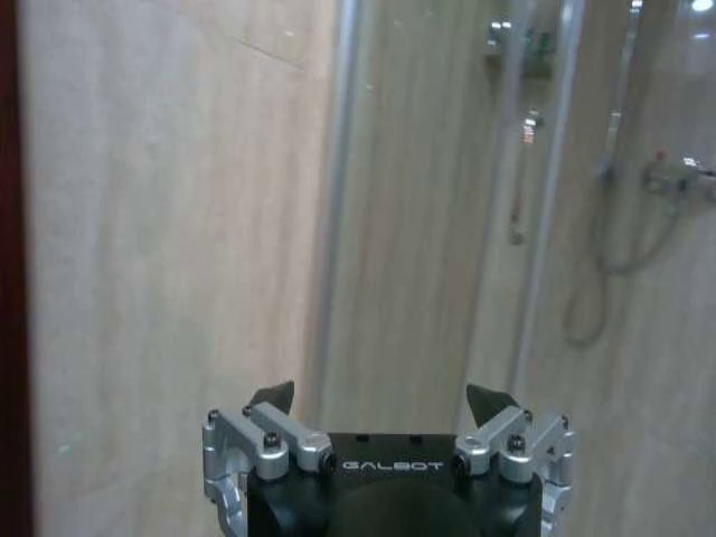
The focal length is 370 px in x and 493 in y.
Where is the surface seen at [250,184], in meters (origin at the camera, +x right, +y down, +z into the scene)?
(-0.216, -0.126, 0.692)

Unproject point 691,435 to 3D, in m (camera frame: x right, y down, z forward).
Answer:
(0.945, 0.352, 1.057)

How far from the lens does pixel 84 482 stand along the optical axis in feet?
1.90

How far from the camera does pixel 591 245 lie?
4.011 ft

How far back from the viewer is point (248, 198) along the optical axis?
695mm

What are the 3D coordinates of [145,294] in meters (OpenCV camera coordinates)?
(-0.357, 0.027, 0.595)

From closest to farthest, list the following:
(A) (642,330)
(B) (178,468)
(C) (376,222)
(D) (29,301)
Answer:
(D) (29,301) → (B) (178,468) → (C) (376,222) → (A) (642,330)

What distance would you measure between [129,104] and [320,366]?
1.732 ft

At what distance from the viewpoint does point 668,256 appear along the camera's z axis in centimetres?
109.1

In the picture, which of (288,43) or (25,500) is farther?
(288,43)

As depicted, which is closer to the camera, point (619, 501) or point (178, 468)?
point (178, 468)

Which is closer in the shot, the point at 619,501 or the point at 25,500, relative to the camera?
the point at 25,500

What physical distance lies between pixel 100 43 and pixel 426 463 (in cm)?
60.4

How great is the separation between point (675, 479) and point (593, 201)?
66.9 centimetres

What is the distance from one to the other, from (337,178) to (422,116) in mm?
203

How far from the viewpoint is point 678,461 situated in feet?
3.54

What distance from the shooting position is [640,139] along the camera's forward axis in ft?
3.74

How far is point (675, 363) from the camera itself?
1079mm

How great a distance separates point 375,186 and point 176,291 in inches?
17.51

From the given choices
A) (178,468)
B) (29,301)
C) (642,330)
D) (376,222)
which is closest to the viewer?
(29,301)

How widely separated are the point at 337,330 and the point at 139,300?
1.337 ft

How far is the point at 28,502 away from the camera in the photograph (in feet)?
1.69

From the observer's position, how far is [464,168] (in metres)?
1.18
